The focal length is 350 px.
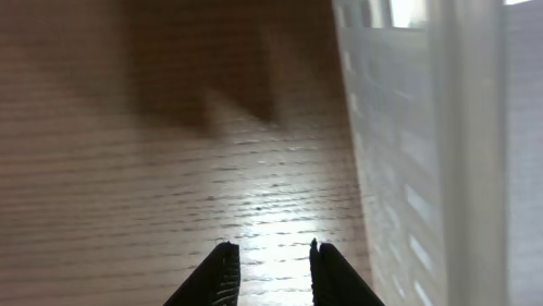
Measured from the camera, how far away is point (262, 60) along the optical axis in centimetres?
12.2

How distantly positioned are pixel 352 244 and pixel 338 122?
0.053 metres

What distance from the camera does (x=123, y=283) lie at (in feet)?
0.476

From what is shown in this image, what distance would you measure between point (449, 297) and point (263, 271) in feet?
0.289

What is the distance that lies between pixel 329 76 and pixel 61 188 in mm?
106

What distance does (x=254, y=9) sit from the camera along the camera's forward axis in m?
0.117

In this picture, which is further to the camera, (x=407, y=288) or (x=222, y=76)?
(x=407, y=288)

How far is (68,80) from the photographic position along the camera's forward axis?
0.118 meters

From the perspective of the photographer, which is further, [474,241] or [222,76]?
[474,241]

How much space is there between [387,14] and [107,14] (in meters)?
0.096

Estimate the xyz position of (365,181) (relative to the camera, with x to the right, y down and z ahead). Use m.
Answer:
(0.037, 0.011, 0.141)

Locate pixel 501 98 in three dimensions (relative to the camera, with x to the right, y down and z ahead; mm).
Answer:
(89, -21, 136)

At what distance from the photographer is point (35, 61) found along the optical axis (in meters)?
0.115

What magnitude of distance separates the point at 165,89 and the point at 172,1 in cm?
2.9

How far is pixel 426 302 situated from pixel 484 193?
0.057 metres

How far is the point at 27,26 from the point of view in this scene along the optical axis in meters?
0.112

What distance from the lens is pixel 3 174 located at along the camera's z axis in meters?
0.126

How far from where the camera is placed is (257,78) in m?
0.124

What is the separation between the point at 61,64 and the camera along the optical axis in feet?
0.382

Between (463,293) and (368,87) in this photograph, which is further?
(463,293)

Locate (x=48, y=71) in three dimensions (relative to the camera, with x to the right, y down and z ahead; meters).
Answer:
(-0.075, -0.027, 0.117)
